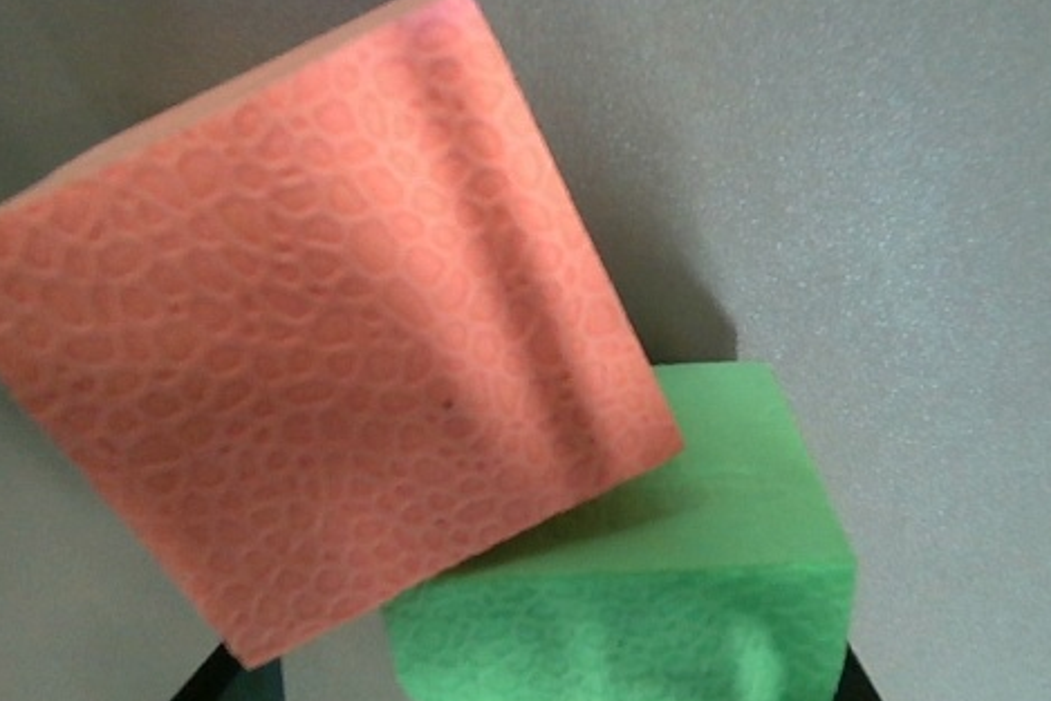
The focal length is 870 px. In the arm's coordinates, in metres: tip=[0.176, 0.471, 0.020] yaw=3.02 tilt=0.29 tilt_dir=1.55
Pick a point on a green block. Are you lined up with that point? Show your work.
Green block: pixel (624, 673)
Going straight down, the gripper lands at: (541, 547)
Gap right in the image ≈ 0.013 m
Gap up in the image ≈ 0.032 m (as if seen from straight overhead; perspective puts the point's pixel below the landing spot)
Image right, in the arm's axes = (cos(yaw), sin(yaw)) = (cos(3.02), sin(3.02)) = (-0.993, 0.121)
Image up, in the arm's axes = (-sin(yaw), cos(yaw)) = (-0.121, -0.993)
Move = gap right * image right + gap up * image up = 0.013 * (-0.993, 0.121) + 0.032 * (-0.121, -0.993) = (-0.017, -0.030) m
Target = tip + move = (0.176, 0.471) + (-0.017, -0.030) = (0.159, 0.441) m
Length of the move = sqrt((-0.017)^2 + (-0.030)^2) = 0.034 m
Lined up (within 0.02 m)? 0.034 >= 0.02, so no
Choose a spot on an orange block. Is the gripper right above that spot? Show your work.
Orange block: pixel (310, 314)
Going straight down, the gripper lands at: (541, 547)
Gap right in the image ≈ -0.020 m
Gap up in the image ≈ 0.084 m
Image right, in the arm's axes = (cos(yaw), sin(yaw)) = (cos(3.02), sin(3.02)) = (-0.993, 0.121)
Image up, in the arm's axes = (-sin(yaw), cos(yaw)) = (-0.121, -0.993)
Move = gap right * image right + gap up * image up = -0.020 * (-0.993, 0.121) + 0.084 * (-0.121, -0.993) = (0.010, -0.086) m
Target = tip + move = (0.176, 0.471) + (0.010, -0.086) = (0.186, 0.385) m
Length of the move = sqrt(0.010^2 + (-0.086)^2) = 0.087 m
Lined up (within 0.02 m)? 0.087 >= 0.02, so no
